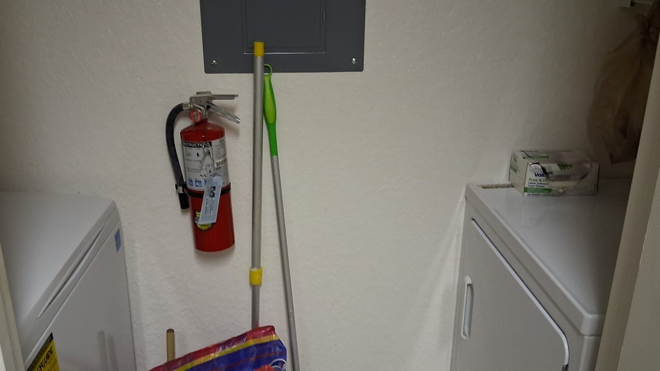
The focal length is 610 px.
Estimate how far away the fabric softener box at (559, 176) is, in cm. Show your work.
Opposite edges: (509, 173), (599, 173)
True size ≈ 23.2 cm
Size in the image = 599 − 509 = 90 px
Depth = focal length × true size / size in the image = 610 × 23.2 / 90 = 157.2 cm
